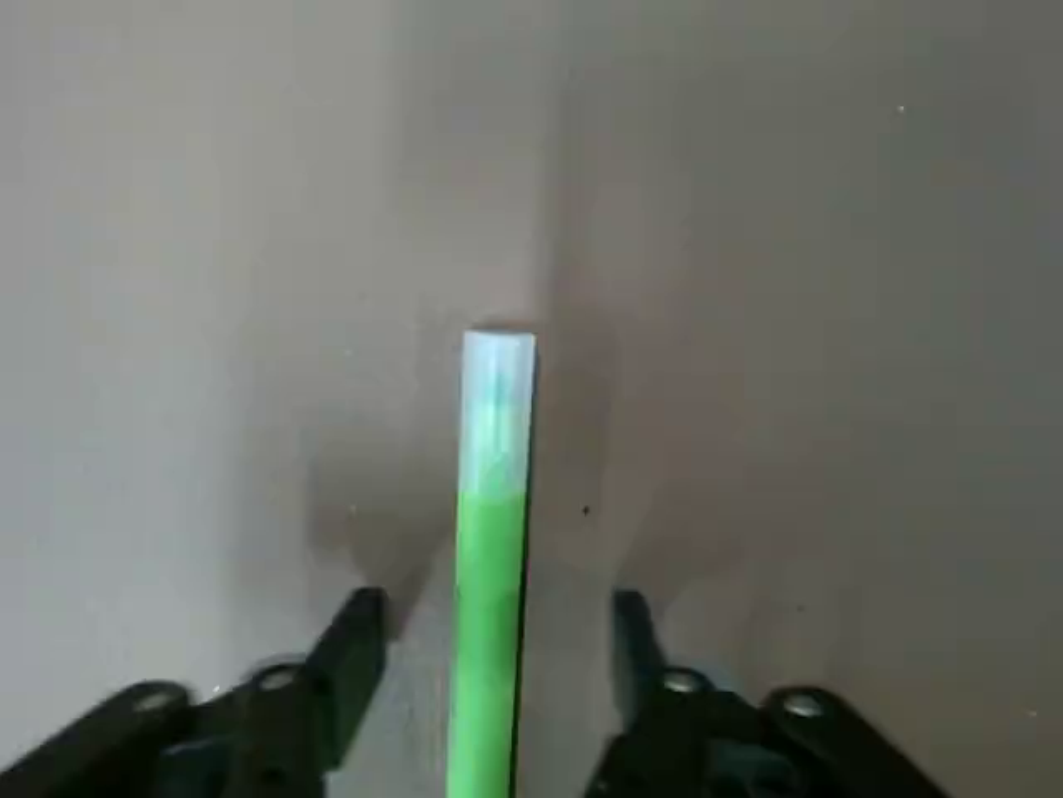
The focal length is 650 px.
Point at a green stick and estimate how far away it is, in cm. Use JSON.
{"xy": [500, 358], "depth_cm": 13.8}
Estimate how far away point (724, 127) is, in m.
0.133
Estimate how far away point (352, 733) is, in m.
0.121
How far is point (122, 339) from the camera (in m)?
0.145
